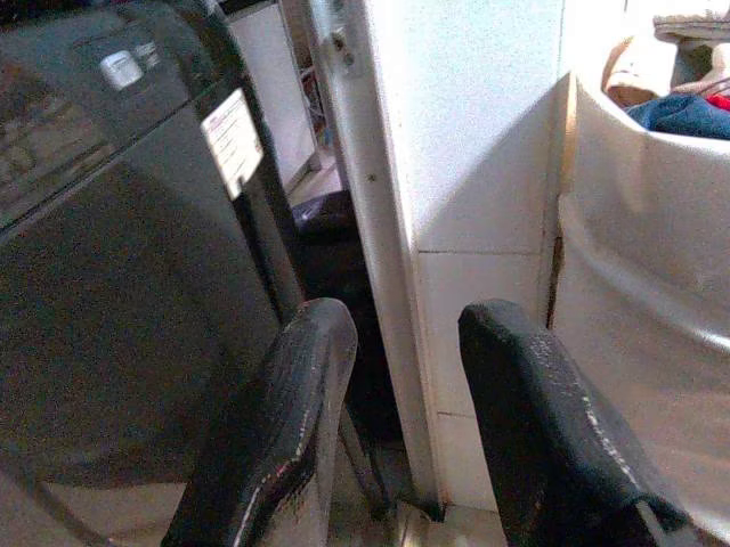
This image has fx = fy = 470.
Given the surface at [184, 401] and the surface at [485, 360], the farther one from the lens is the surface at [184, 401].
The surface at [643, 18] sits 37 centimeters from the camera.
The scene depth at the surface at [186, 106] is 24 centimeters.
The estimated depth of the surface at [439, 117] from the camera is 38 centimeters.
Of the pair the surface at [99, 79] and the surface at [682, 60], the one farther out is the surface at [682, 60].
